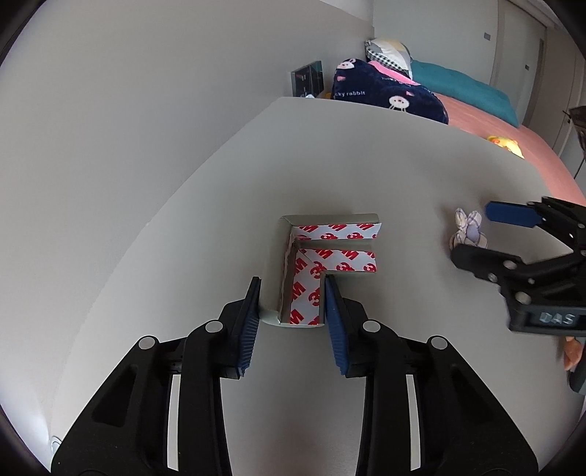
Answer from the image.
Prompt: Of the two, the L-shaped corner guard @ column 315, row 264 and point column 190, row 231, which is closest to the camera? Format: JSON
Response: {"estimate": "L-shaped corner guard @ column 315, row 264"}

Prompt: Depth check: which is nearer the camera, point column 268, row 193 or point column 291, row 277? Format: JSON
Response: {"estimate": "point column 291, row 277"}

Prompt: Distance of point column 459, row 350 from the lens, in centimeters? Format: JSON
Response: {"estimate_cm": 9.5}

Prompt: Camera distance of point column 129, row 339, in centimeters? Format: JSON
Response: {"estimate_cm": 11.2}

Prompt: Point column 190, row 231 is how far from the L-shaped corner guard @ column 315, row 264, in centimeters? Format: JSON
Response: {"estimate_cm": 10.6}

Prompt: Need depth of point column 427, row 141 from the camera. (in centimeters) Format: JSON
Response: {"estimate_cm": 23.3}

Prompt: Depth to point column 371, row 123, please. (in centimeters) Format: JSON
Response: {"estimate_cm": 26.3}

